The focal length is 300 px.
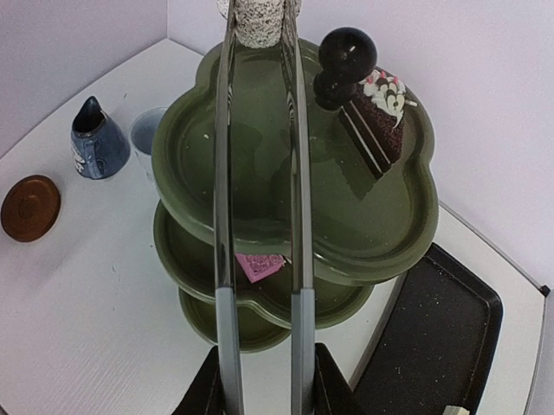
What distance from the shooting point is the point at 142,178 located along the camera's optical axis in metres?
0.419

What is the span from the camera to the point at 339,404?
2.42 inches

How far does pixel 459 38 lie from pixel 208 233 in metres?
0.421

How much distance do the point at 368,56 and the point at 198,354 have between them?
1.148ft

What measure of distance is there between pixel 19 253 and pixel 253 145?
0.396 meters

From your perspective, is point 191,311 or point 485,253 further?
point 485,253

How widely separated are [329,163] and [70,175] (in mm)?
410

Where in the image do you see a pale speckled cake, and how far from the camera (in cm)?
(257,21), 11.0 cm

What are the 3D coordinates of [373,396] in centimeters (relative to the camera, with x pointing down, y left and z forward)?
(26.1, -14.2, 33.8)

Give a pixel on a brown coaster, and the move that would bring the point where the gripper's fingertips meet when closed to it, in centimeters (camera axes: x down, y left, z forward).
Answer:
(30,207), offset (-5.2, 35.9, 25.3)

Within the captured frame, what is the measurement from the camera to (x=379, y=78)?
0.171 metres

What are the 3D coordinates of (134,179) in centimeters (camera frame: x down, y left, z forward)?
(-4.3, 20.5, 41.5)

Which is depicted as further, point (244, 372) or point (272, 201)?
point (244, 372)

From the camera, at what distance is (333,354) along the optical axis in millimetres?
360

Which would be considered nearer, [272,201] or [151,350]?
[272,201]

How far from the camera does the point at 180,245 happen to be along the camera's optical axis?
0.252m

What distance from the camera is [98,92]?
478 millimetres

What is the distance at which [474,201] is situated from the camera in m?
0.489

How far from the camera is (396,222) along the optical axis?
17.2cm

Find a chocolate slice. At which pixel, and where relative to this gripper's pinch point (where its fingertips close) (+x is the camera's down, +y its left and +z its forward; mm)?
[374,123], offset (-104, -64, 78)
